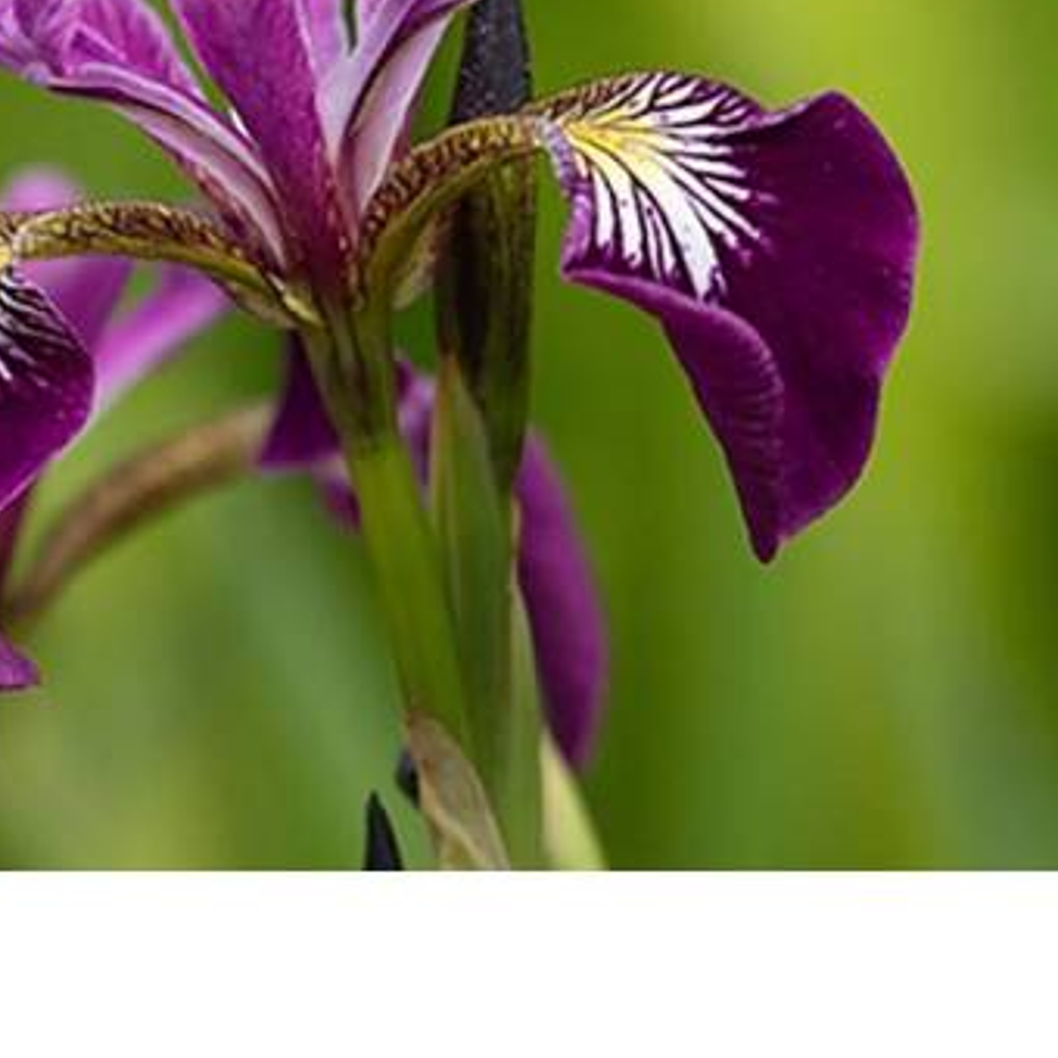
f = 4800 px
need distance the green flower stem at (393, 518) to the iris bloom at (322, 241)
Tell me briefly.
Approximately 21mm.
